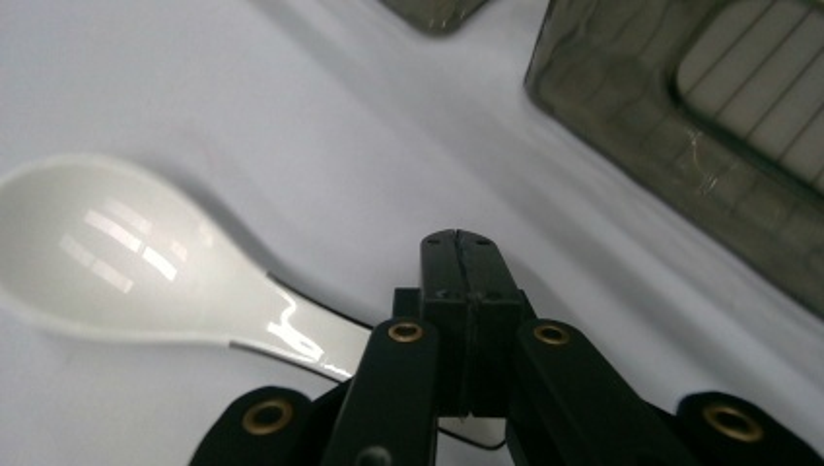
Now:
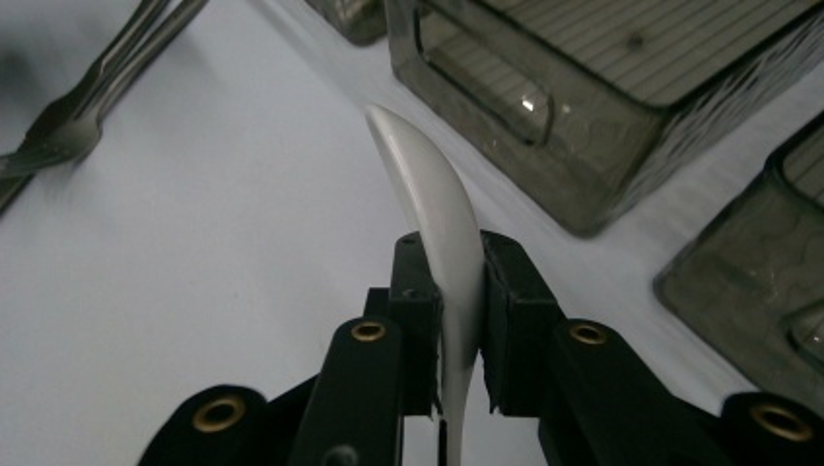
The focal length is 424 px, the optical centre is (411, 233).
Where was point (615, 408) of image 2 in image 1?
on the gripper
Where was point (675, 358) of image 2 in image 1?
[547, 168]
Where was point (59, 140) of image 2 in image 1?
out of view
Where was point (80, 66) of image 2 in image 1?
out of view
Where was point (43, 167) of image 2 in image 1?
out of view
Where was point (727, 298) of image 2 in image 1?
[598, 61]
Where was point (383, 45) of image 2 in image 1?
out of view
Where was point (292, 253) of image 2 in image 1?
[43, 103]
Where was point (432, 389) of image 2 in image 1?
on the gripper
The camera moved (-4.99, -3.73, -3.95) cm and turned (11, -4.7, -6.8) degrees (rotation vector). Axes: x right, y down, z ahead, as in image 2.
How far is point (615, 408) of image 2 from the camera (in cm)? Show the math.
Match in image 1: it moves with the camera, so can't triangulate
Depth ~ 5.2 cm
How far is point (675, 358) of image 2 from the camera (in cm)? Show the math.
Match in image 1: (547, 168)
Lens distortion: small
Without the rotation = (547, 168) rotated by (-11, 4.7, 6.8) degrees = (587, 268)
Disparity in y = 268 - 358 = -90 px
Pixels from centre = 268 - 233 = 35 px
Depth = (focal length * move down - pixels from centre * move ahead) / disparity = (424 * (-3.73) - 35 * (-3.95)) / (-90) = (-1581.52 - (-138.25)) / (-90) = -1443.27 / (-90) = 16.0 cm
